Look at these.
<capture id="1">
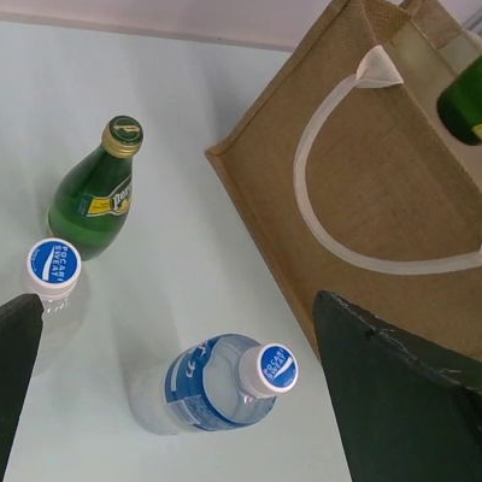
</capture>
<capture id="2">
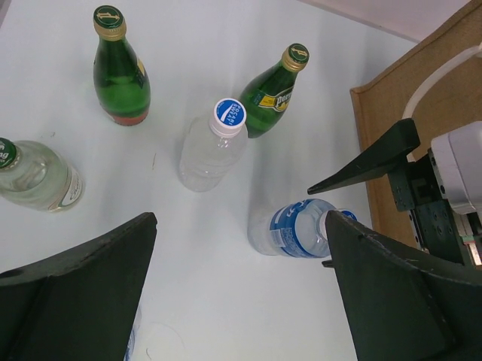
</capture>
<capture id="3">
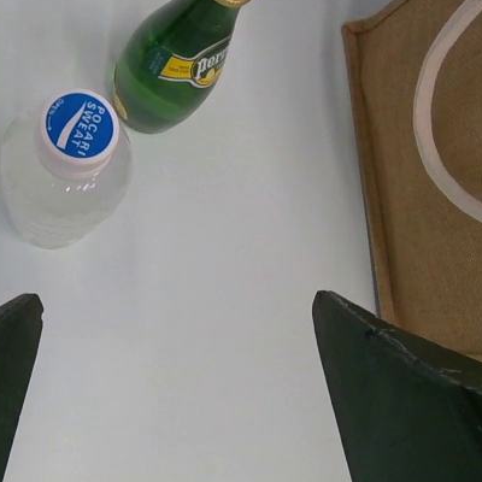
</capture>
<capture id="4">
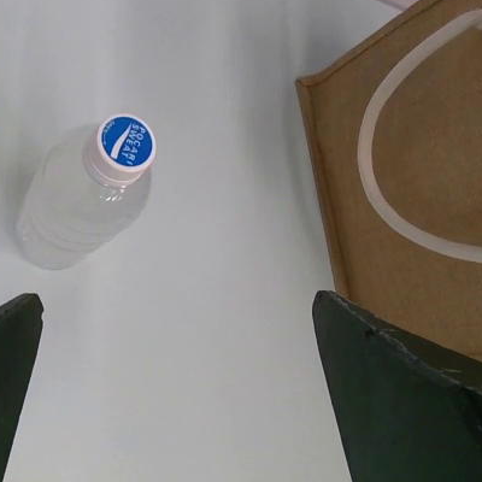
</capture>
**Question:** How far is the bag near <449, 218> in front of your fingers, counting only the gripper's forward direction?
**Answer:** approx. 6.9 in

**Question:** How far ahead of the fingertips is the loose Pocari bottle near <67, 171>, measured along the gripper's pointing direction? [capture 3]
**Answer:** approx. 2.2 in

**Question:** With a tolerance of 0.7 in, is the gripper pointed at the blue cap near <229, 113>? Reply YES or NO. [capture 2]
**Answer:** NO

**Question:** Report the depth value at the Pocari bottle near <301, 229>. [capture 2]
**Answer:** approx. 11.5 in

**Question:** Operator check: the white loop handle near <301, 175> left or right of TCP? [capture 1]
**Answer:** right

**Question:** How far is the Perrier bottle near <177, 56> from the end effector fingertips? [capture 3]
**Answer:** approx. 7.3 in

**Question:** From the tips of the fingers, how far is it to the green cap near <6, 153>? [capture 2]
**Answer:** approx. 8.4 in

